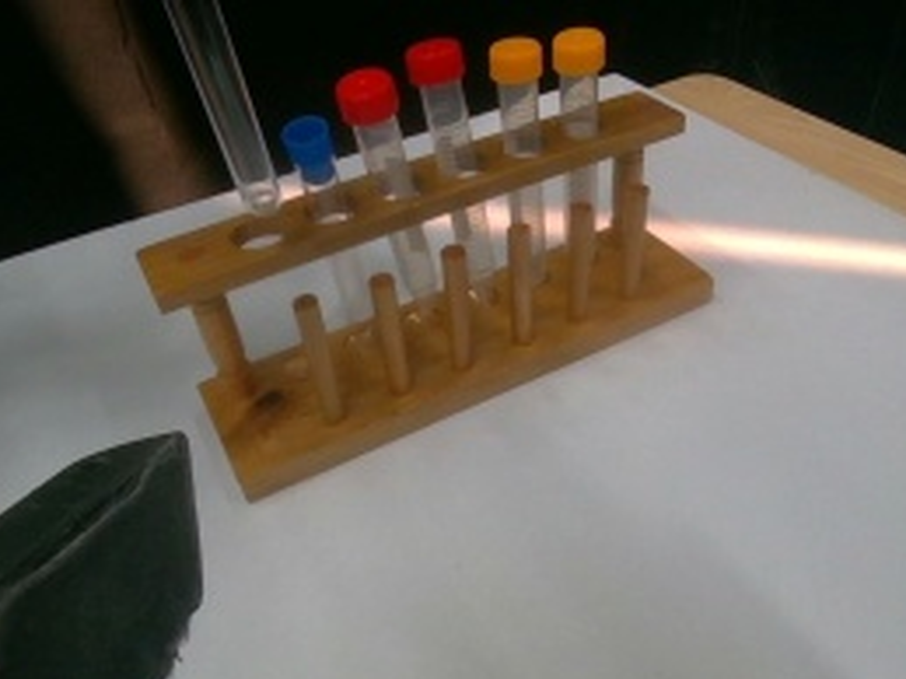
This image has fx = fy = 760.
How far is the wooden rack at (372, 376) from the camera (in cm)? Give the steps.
True span: about 19.6 cm
Edges: (218, 366), (642, 184)
Span in the image = sqrt((642 - 218)^2 + (366 - 184)^2) = 461 px
Depth = focal length * true span / span in the image = 760 * 19.6 / 461 = 32.3 cm
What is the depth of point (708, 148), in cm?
49.6
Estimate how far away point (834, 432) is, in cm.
31.3
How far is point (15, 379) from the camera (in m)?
0.373
